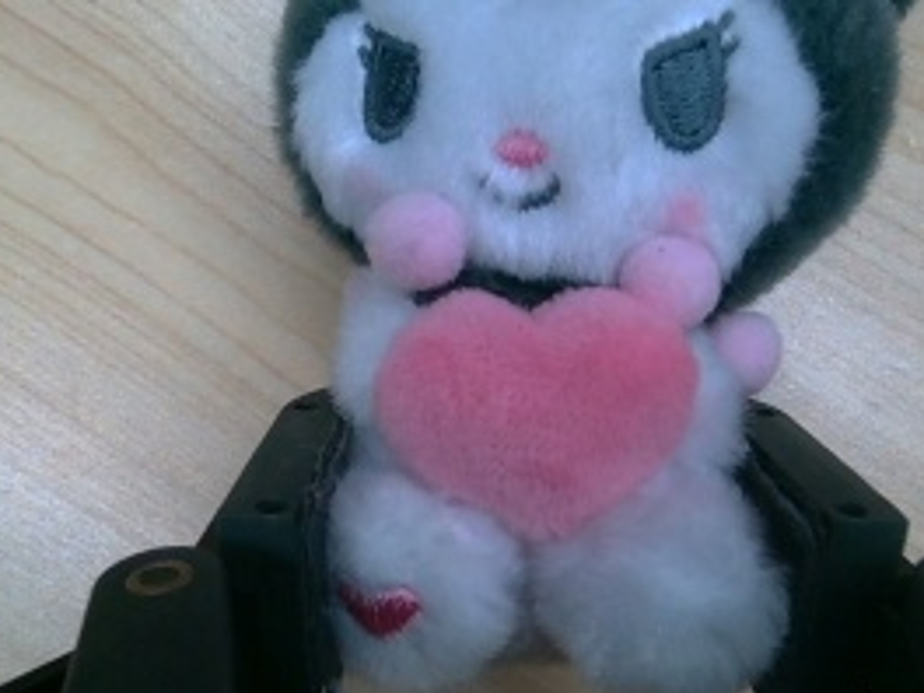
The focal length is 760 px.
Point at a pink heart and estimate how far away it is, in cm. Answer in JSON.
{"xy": [533, 400], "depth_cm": 6.6}
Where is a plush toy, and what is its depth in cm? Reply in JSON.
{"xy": [582, 162], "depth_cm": 6.8}
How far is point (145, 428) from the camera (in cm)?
11.7
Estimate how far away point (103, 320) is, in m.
0.117
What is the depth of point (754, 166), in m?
0.072
